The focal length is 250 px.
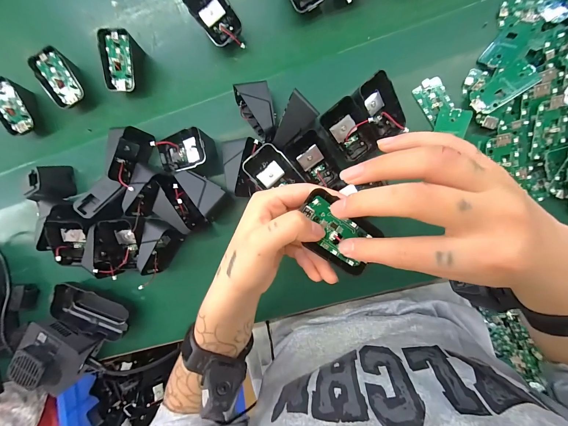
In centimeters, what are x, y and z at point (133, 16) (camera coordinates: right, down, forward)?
(-20.9, -27.2, 35.1)

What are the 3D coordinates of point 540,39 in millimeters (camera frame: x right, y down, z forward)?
(273, -185, 269)

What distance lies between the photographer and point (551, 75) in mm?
262

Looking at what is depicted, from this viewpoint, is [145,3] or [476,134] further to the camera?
[145,3]

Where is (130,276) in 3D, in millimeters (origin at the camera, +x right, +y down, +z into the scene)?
(-213, 88, 351)

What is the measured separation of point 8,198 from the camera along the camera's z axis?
388 mm

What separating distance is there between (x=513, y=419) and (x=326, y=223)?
181mm

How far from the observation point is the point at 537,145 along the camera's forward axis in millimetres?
276

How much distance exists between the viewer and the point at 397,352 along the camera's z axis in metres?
0.249

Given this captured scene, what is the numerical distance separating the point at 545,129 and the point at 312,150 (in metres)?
0.249

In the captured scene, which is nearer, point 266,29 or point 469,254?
point 469,254

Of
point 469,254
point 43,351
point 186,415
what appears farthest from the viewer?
point 43,351

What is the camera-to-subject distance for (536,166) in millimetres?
283

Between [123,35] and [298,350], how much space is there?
0.453 metres

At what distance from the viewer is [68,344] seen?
32.1 centimetres

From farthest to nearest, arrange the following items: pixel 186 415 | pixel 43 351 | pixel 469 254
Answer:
pixel 43 351 → pixel 186 415 → pixel 469 254

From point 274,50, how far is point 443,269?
1.087 ft

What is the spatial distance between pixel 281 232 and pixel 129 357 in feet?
2.017

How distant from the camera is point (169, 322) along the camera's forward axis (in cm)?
36.3

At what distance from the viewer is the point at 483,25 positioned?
28.8cm

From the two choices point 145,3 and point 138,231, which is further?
point 145,3

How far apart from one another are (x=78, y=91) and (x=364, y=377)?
1.579ft

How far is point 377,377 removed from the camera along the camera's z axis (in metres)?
0.224
